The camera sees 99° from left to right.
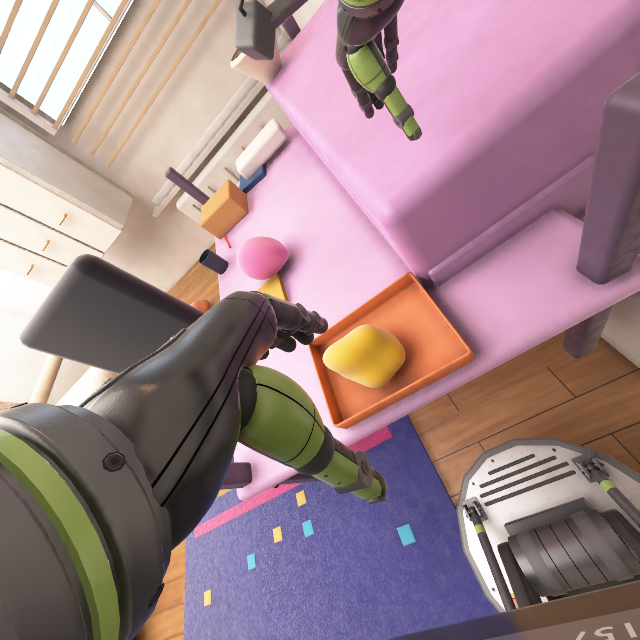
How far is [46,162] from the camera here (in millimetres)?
2096

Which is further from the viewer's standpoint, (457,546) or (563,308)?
(457,546)

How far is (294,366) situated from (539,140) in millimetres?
654

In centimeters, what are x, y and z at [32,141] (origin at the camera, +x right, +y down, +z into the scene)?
(-224.5, -139.4, 211.0)

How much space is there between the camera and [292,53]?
104.8cm

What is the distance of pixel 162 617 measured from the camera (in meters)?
1.695

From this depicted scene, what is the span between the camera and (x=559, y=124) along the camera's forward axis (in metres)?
0.389

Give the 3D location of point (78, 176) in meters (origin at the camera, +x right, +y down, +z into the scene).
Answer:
(-2.034, -1.209, 2.277)

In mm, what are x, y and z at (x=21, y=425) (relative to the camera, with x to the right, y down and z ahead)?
(-59, 21, 53)

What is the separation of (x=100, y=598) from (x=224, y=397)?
44mm

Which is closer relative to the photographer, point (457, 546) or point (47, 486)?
point (47, 486)

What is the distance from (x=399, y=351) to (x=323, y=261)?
1.401 feet

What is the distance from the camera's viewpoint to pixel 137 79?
7.134ft

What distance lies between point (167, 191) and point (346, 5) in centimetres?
322.9

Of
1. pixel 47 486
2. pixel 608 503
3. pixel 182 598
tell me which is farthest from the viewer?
pixel 182 598

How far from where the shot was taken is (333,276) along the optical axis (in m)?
0.787

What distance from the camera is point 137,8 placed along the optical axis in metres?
2.007

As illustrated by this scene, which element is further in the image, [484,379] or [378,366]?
[484,379]

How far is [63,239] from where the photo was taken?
2269 millimetres

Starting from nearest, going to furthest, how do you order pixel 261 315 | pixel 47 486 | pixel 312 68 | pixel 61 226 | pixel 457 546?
pixel 47 486, pixel 261 315, pixel 312 68, pixel 457 546, pixel 61 226

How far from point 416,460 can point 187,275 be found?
3.533 meters

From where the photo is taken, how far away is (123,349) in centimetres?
105.2

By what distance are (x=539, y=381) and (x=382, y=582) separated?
1009 millimetres
